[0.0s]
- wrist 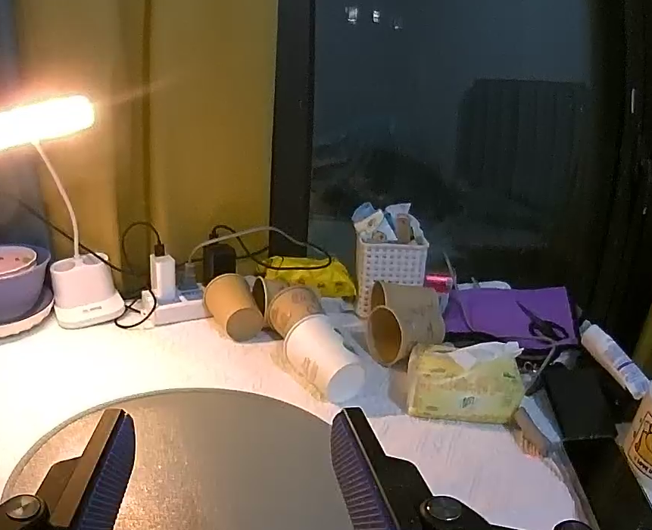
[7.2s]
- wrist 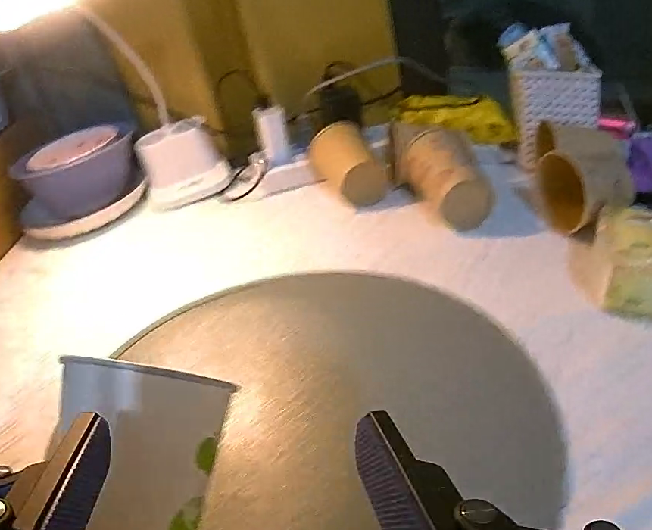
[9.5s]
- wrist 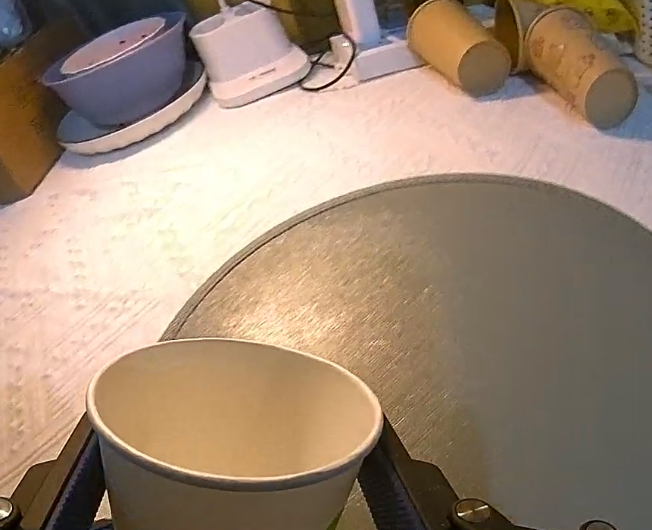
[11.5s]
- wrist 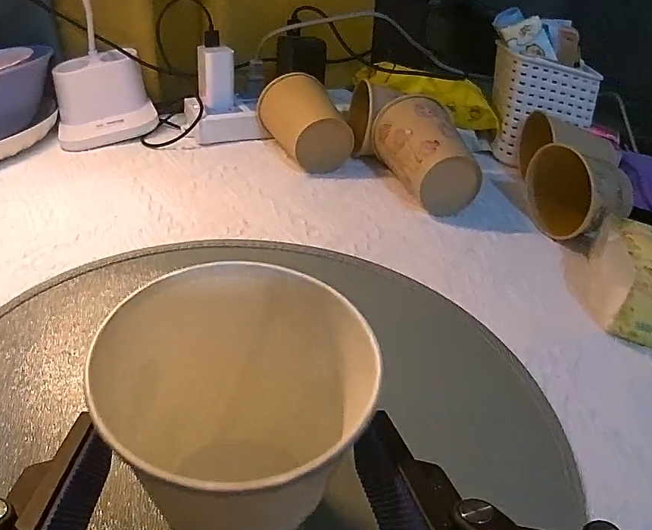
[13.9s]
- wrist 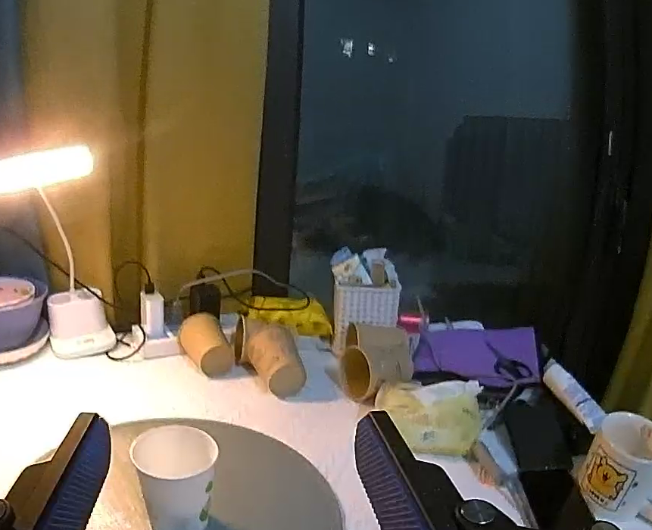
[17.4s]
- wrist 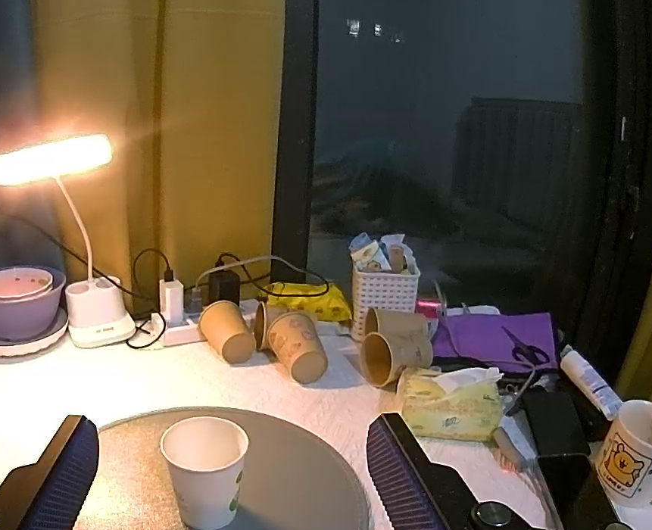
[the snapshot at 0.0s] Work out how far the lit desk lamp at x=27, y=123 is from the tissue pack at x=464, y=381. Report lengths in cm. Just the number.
54.2
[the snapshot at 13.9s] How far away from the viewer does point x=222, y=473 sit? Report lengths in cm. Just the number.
42.8
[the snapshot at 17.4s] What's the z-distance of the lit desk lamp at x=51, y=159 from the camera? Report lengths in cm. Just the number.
47.5
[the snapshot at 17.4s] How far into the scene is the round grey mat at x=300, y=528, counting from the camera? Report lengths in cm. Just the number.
35.8
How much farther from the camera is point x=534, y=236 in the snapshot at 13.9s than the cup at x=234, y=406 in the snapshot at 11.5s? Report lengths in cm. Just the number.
99.8
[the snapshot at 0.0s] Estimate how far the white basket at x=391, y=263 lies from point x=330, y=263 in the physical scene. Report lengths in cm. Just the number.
9.9
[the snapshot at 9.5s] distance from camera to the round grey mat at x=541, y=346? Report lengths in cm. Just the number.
19.3
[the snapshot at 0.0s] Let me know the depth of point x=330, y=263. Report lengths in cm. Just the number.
71.0
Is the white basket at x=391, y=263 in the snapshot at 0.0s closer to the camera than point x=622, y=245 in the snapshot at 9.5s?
no
